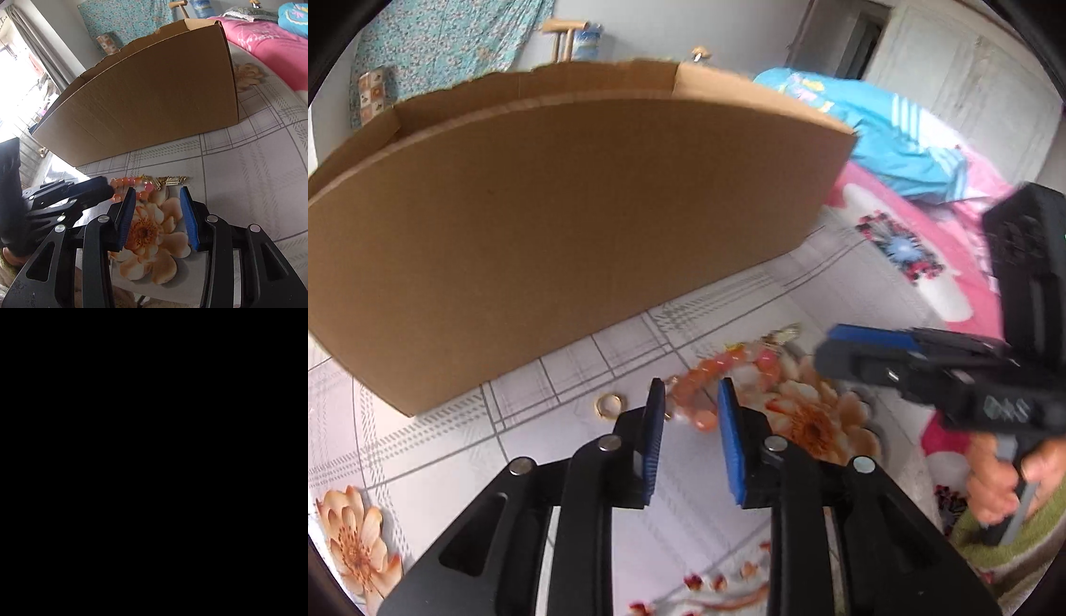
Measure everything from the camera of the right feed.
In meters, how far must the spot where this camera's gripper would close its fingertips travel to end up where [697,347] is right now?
0.032

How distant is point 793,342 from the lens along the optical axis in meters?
0.173

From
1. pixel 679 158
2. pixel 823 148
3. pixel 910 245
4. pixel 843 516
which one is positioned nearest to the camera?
pixel 843 516

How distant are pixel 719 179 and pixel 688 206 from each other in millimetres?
17

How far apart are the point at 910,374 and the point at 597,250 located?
0.129m

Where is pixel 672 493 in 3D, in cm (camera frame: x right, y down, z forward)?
(-0.6, 7.4, 10.8)

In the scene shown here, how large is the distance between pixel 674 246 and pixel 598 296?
4.0 cm

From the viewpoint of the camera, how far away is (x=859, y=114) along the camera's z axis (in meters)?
0.434

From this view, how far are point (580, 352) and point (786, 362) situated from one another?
11.5cm

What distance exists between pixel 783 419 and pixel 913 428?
0.376 feet

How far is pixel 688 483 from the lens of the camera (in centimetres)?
11.2

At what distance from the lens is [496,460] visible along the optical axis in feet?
0.311

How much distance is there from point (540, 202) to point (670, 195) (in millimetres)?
47

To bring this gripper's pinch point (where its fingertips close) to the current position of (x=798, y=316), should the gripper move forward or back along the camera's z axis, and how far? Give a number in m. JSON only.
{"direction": "forward", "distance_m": 0.056}

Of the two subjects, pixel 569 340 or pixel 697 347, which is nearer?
pixel 569 340

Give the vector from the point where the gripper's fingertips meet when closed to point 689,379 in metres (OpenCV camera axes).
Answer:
(0.001, -0.006, 0.009)

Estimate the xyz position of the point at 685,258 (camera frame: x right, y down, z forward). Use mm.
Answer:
(-1, -30, 140)

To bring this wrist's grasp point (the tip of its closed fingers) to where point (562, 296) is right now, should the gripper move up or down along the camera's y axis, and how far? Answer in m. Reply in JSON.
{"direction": "up", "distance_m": 0.043}

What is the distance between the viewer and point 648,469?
7.2 cm

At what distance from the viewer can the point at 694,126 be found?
0.077 metres

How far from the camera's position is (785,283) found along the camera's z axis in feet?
0.665

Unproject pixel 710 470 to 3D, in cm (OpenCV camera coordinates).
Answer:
(1.0, 6.8, 11.7)

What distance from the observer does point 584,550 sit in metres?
0.043

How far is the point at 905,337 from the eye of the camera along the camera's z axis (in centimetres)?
12.7

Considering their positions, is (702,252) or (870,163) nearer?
(702,252)

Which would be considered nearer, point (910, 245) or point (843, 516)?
point (843, 516)

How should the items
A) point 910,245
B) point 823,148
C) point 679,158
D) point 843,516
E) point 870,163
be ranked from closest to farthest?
point 843,516, point 679,158, point 823,148, point 910,245, point 870,163
